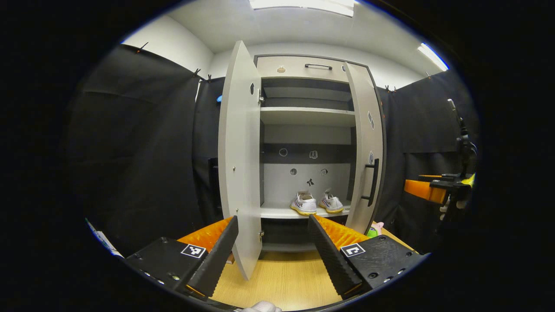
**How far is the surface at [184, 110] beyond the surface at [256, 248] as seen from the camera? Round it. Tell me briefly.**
41 cm.

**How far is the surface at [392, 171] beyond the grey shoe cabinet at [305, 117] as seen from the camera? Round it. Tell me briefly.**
31 cm.

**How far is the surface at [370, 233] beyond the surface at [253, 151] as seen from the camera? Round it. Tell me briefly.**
13 cm.

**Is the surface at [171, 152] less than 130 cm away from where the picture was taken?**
Yep

